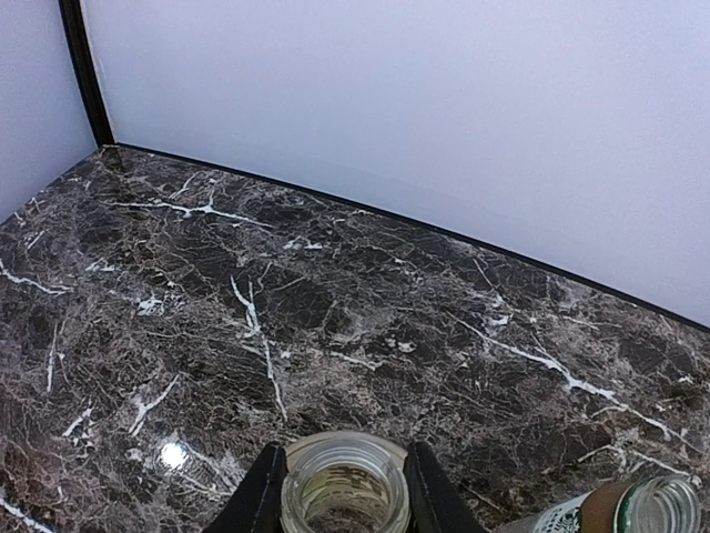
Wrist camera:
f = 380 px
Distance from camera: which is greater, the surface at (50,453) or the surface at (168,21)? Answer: surface at (168,21)
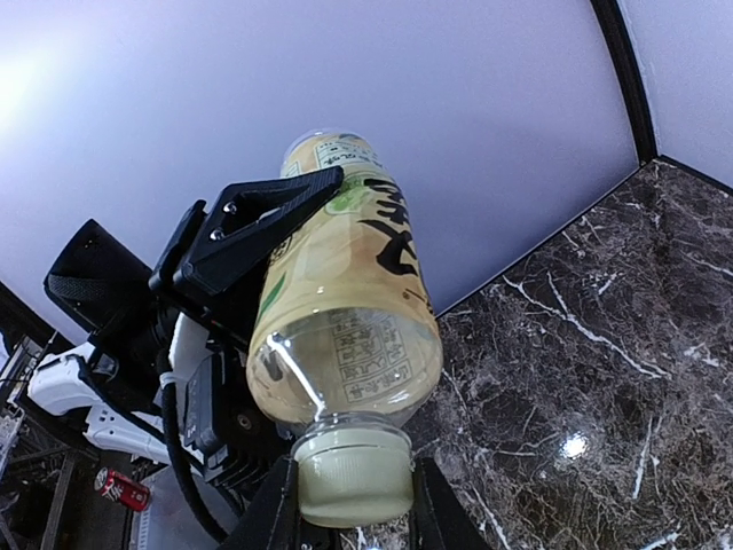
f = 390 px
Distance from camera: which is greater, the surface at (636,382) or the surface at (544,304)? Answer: surface at (544,304)
